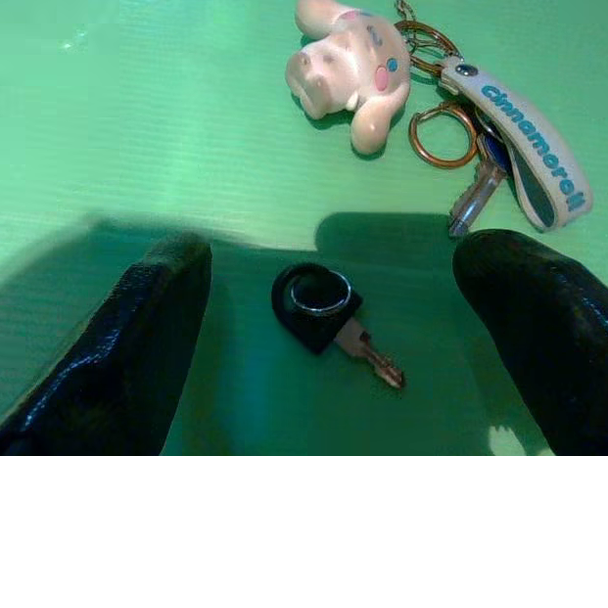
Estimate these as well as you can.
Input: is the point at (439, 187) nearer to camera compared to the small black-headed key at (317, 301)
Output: no
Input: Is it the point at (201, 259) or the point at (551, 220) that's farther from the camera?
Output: the point at (551, 220)
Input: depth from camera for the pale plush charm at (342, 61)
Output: about 115mm
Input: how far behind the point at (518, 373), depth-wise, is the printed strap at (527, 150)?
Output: about 31mm
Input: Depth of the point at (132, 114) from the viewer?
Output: about 129mm
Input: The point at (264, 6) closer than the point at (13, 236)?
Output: no
